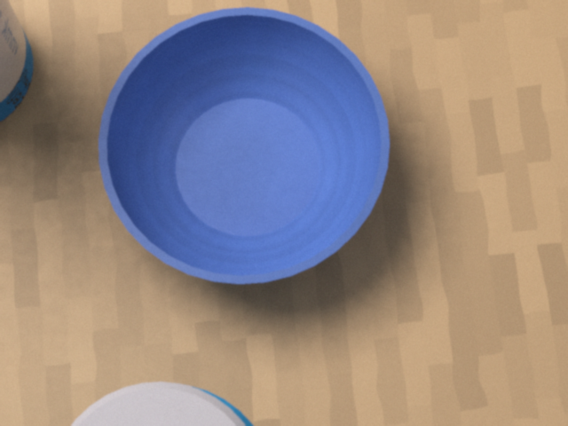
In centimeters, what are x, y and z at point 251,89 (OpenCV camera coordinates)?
(-1.2, -4.6, 53.8)

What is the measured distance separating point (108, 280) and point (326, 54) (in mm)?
115

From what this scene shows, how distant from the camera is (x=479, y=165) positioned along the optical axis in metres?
0.534

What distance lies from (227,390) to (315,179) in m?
0.084

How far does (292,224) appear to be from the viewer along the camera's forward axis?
1.719ft

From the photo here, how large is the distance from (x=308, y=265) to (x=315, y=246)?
0.056 ft

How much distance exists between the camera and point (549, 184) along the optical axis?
1.743 ft

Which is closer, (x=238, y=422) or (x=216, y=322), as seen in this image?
(x=238, y=422)

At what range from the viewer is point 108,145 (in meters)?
0.506

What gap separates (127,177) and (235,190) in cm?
4.1

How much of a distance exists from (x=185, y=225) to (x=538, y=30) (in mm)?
155

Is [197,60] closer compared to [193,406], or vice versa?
[193,406]

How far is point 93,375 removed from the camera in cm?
51.5

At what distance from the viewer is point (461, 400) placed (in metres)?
0.510

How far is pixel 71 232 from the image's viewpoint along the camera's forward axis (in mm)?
530

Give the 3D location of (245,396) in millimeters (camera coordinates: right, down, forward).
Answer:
(-14, 66, 512)

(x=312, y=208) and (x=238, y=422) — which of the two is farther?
(x=312, y=208)

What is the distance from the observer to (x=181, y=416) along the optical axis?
1.221 ft

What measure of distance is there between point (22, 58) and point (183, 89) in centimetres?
6.0

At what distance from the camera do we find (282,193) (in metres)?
0.528

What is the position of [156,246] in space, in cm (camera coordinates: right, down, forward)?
(-4.4, 1.2, 49.5)
